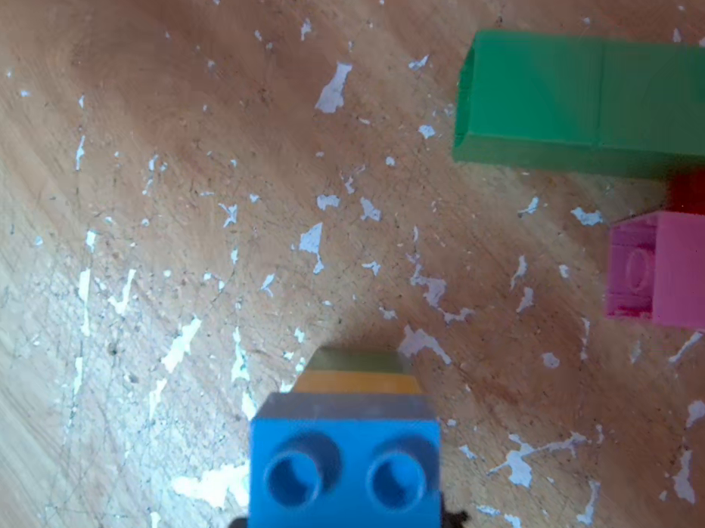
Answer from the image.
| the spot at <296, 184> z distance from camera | 18 centimeters. |
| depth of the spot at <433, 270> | 18 centimeters. |
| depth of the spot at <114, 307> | 18 centimeters. |
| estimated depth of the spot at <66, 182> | 19 centimeters. |
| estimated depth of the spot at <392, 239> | 18 centimeters. |
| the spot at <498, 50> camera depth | 15 centimeters. |
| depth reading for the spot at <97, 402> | 18 centimeters. |
